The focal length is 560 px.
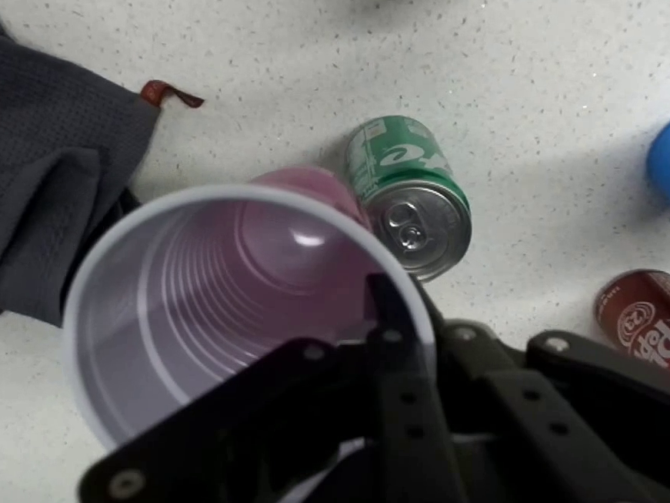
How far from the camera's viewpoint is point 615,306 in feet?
1.279

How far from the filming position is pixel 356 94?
33.9 centimetres

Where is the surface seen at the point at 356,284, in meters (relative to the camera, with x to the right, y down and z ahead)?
(0.008, 0.013, 0.225)

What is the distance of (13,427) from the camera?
1.528 feet

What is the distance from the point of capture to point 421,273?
0.888 ft

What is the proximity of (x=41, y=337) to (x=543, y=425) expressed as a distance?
1.371 ft

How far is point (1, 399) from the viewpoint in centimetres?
45.0

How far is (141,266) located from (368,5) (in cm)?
21.7

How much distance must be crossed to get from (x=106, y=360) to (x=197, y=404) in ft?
0.232

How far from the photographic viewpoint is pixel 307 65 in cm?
33.0

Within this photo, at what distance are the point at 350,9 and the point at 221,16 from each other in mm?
72

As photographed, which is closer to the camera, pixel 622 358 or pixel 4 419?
pixel 622 358

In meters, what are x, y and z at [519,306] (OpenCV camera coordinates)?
(0.130, 0.039, 0.412)

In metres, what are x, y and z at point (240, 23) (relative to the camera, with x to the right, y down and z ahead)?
(-0.054, -0.129, 0.318)

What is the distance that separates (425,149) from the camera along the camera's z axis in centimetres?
28.5

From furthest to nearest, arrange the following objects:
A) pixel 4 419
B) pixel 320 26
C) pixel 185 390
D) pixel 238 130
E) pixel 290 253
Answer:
pixel 4 419 > pixel 238 130 > pixel 320 26 > pixel 290 253 > pixel 185 390

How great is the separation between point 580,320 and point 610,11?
0.206 meters

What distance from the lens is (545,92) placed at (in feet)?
1.119

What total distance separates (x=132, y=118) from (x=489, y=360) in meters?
0.280

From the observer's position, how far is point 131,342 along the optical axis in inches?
6.79

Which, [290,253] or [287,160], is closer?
[290,253]

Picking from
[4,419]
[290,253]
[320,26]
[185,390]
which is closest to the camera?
[185,390]

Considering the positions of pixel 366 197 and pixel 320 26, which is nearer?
pixel 366 197
